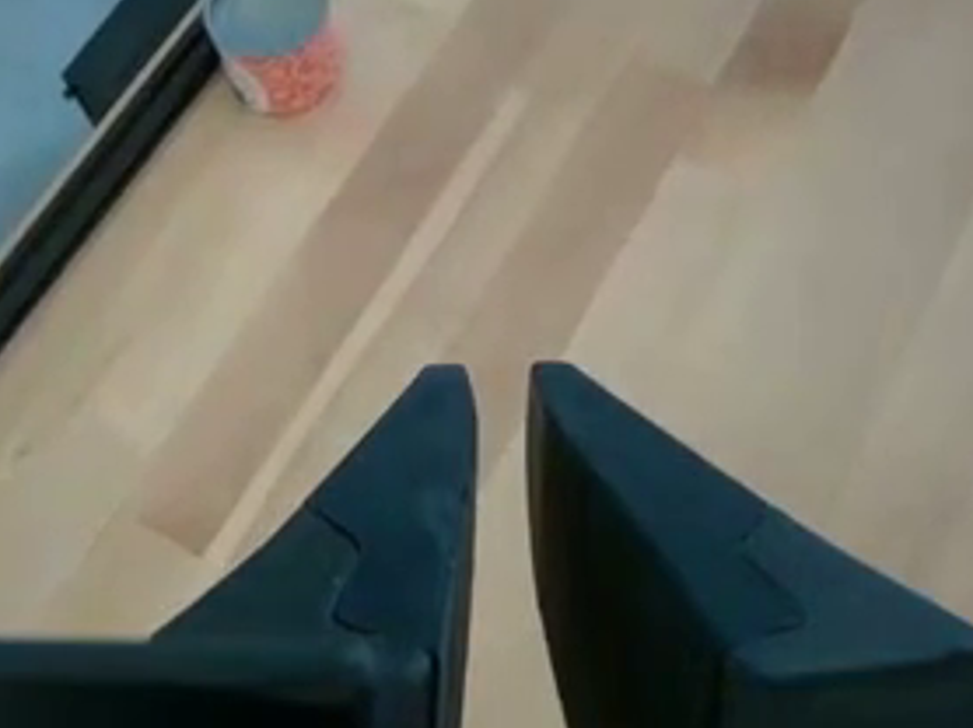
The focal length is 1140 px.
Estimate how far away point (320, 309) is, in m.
0.57
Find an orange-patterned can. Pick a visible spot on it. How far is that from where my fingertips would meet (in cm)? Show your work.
Where the fingertips would meet: pixel (489, 418), depth: about 11.0 cm
Orange-patterned can: pixel (271, 19), depth: about 58.0 cm
Forward = object depth - fingertip depth = 58.0 - 11.0 = 47.0 cm
Right of the fingertips: about -6.8 cm
Down from the fingertips: about -12.2 cm
Straight-line distance = sqrt(forward^2 + right^2 + down^2) = sqrt(47.0^2 + (-6.8)^2 + (-12.2)^2) = 49.0 cm
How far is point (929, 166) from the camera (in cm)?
57.7
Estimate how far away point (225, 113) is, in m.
0.62
